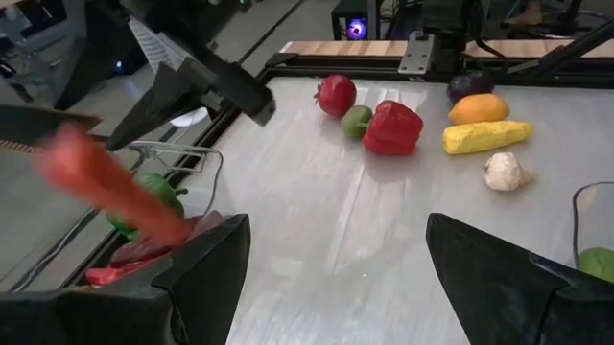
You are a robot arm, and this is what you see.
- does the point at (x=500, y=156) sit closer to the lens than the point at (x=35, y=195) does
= yep
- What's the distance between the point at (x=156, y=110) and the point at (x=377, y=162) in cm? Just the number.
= 31.7
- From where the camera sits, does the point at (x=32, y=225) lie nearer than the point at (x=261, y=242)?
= nope
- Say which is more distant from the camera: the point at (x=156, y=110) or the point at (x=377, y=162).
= point at (x=377, y=162)
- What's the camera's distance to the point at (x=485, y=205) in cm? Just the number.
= 36.8
